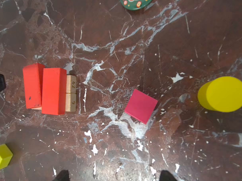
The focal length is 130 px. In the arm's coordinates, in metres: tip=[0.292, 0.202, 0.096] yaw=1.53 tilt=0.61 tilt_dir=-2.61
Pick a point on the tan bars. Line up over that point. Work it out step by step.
Tan bars: at (70, 93)
Going straight down, the gripper lands at: (135, 143)
Gap right in the picture ≈ -0.091 m
Gap up in the picture ≈ 0.063 m
Picture right, in the arm's axes = (cos(yaw), sin(yaw)) = (cos(1.53), sin(1.53)) = (0.041, 0.999)
Picture up, in the arm's axes = (-sin(yaw), cos(yaw)) = (-0.999, 0.041)
Move = gap right × picture right + gap up × picture up = -0.091 × (0.041, 0.999) + 0.063 × (-0.999, 0.041) = (-0.067, -0.088) m
Target = tip + move = (0.292, 0.202) + (-0.067, -0.088) = (0.225, 0.114) m
Distance to move = √((-0.067)² + (-0.088)²) = 0.111 m
Lined up before the move (within 0.02 m)? 0.111 ≥ 0.02, so no
